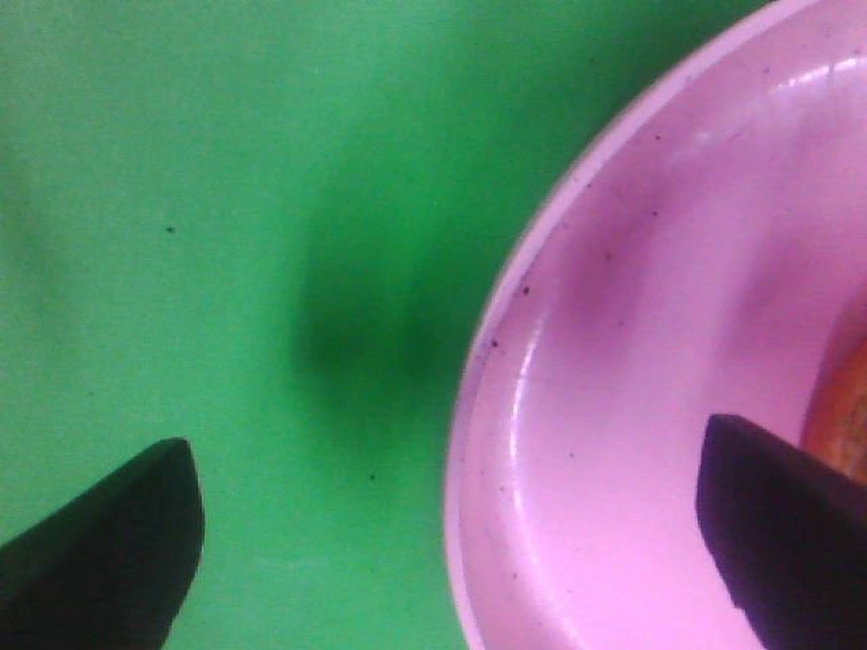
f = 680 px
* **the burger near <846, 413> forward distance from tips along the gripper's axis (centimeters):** 3.1
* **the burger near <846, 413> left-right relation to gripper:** right
